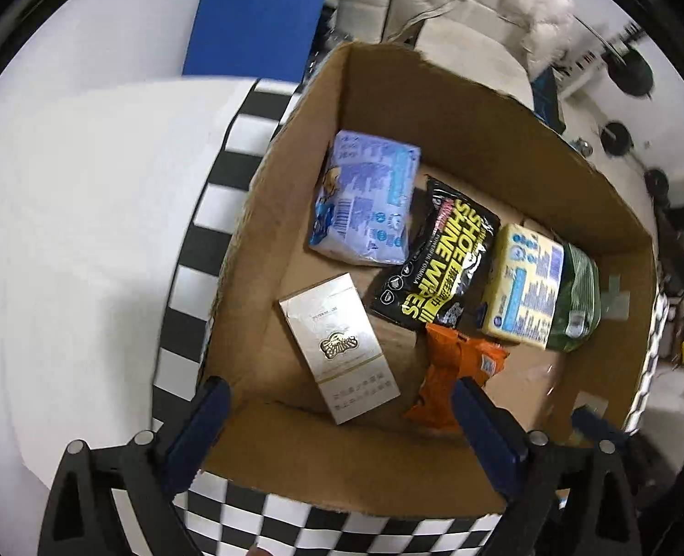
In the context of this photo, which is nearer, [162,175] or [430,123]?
[430,123]

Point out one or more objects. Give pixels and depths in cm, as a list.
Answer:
- cardboard box [452,124]: 19.2 cm

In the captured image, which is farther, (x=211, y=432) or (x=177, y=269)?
(x=177, y=269)

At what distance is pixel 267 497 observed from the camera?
227 millimetres

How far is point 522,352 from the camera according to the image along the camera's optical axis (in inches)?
9.96

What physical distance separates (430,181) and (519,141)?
0.092m

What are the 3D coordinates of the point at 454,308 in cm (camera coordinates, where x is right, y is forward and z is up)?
(9.9, 23.1, -2.6)

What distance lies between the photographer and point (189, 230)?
0.244 meters

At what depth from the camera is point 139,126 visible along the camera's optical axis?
0.244 m

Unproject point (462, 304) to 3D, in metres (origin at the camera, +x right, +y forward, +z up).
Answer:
(0.107, 0.233, -0.023)

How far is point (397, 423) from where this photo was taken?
233mm

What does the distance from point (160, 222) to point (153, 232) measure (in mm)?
12

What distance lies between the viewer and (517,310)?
0.681 ft

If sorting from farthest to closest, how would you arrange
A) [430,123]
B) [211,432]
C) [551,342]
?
[551,342]
[430,123]
[211,432]

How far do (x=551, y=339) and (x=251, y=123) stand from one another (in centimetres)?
38.7

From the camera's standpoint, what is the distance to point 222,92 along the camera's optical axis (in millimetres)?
255

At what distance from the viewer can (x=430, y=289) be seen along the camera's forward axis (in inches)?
8.81

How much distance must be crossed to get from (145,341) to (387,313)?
24.2 centimetres
